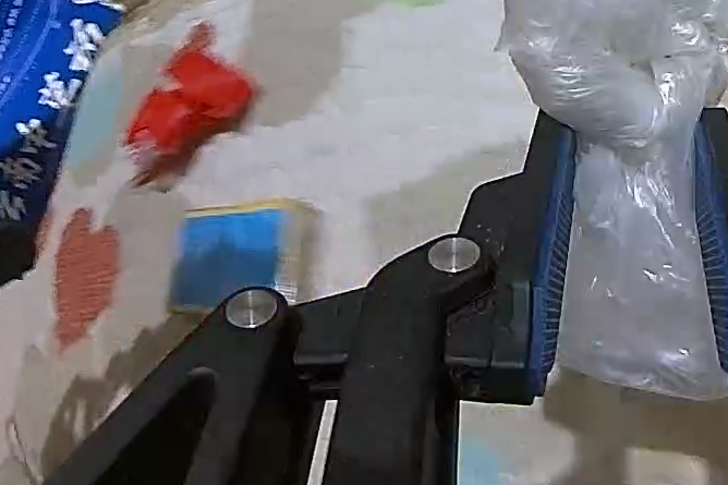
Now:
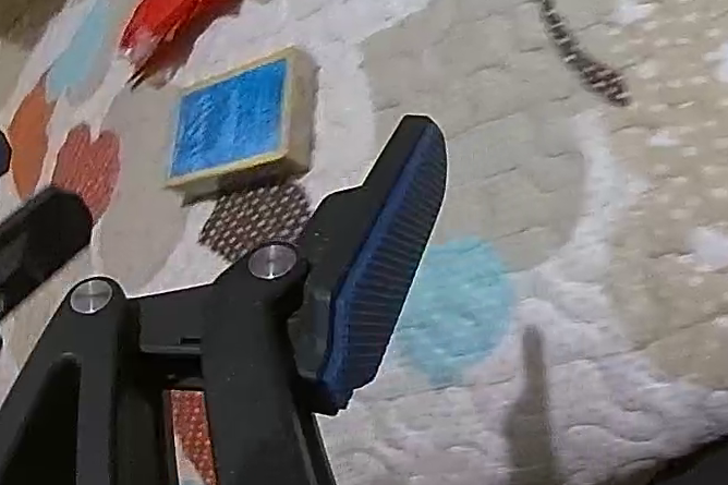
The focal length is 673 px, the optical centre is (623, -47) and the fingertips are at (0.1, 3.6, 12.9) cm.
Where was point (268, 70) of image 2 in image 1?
[267, 216]
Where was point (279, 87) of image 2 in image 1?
[276, 238]
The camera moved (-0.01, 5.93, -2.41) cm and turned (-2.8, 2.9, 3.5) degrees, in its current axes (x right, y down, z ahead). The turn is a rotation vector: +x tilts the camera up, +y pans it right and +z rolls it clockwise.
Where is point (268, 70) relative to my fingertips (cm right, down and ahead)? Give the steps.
In image 1: (267, 216)
Lens distortion: too large to triangulate
Depth: about 26.1 cm
Right of the camera: about -15.5 cm
Down from the camera: about 5.1 cm
Offset = (right, down, depth) - fingertips = (-15.5, 5.1, 26.1) - (0.1, 3.6, 12.9) = (-15.6, 1.5, 13.2) cm
Is that point where the fingertips would close? no
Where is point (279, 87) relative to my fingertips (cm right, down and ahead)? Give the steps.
In image 1: (276, 238)
Lens distortion: too large to triangulate
Depth: about 25.4 cm
Right of the camera: about -14.6 cm
Down from the camera: about 5.7 cm
Offset = (right, down, depth) - fingertips = (-14.6, 5.7, 25.4) - (0.1, 3.6, 12.9) = (-14.7, 2.1, 12.5) cm
Is that point where the fingertips would close? no
